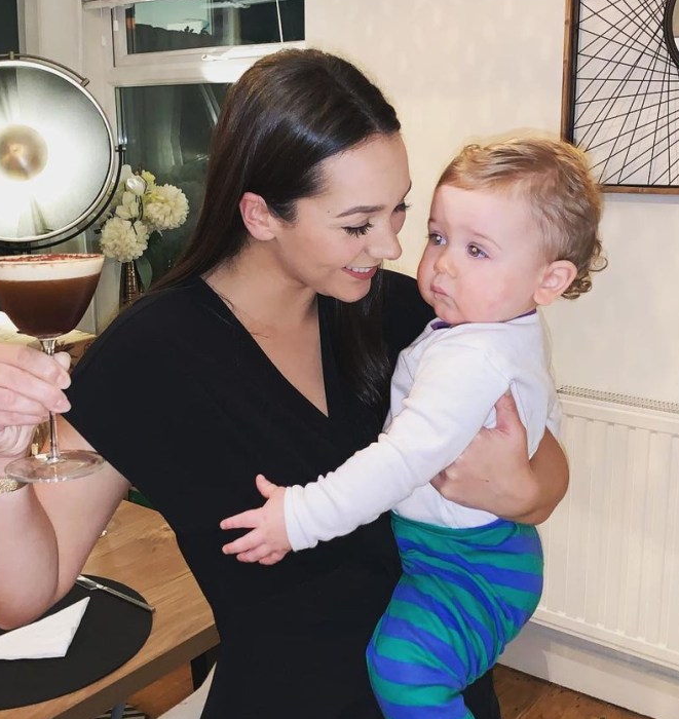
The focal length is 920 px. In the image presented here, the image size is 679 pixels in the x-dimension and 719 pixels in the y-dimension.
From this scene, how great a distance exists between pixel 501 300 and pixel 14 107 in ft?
6.79

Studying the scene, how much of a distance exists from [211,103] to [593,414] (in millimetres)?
1733

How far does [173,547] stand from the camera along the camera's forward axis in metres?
1.62

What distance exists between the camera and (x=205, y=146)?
3215 mm

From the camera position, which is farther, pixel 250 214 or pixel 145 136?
pixel 145 136

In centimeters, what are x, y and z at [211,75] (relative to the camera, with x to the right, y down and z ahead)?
(-43, -95, 306)

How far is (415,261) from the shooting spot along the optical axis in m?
2.56

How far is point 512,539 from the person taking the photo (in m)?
1.15

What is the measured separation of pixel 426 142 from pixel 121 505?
127cm

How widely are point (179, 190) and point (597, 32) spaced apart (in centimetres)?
151

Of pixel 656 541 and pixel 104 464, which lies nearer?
pixel 104 464

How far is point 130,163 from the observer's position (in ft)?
11.3

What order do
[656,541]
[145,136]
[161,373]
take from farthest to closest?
1. [145,136]
2. [656,541]
3. [161,373]

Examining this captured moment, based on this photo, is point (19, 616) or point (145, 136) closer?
point (19, 616)

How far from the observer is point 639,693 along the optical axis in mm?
2416

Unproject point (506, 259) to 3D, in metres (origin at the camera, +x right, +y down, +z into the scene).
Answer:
(0.21, -0.13, 1.16)

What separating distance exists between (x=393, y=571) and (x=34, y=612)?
16.9 inches

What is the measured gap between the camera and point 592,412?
225 cm

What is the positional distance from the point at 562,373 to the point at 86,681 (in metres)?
1.54

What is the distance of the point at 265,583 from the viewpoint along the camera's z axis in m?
1.07

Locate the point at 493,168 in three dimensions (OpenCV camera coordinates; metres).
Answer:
(0.20, -0.24, 1.18)

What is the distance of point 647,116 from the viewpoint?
6.90 feet

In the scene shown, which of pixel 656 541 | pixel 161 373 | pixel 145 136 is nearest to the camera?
pixel 161 373
